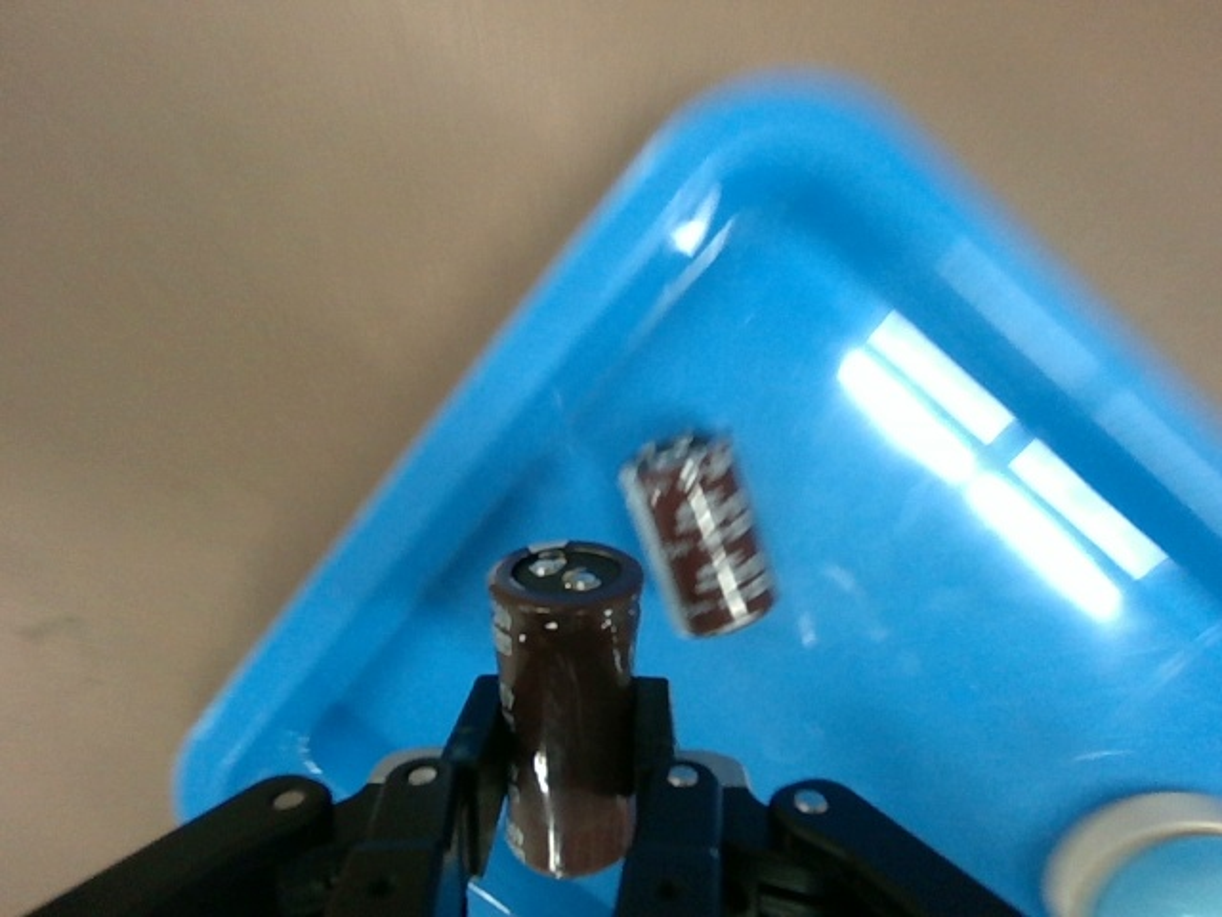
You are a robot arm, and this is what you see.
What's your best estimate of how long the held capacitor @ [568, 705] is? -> 6.3cm
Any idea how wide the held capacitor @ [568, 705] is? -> 2.4cm
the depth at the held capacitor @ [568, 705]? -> 13.0cm
